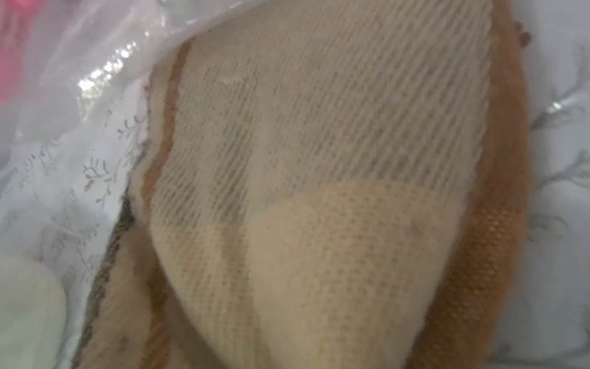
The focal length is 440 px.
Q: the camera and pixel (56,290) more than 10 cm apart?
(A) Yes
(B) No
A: A
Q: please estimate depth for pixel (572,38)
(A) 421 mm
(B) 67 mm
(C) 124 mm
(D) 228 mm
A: C
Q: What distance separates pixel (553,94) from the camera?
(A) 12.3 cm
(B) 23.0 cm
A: A
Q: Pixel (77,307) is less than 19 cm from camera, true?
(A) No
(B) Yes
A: A
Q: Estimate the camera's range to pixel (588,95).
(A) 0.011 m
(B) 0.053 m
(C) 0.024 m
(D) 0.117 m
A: D
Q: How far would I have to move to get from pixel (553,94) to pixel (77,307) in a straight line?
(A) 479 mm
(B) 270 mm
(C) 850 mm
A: B
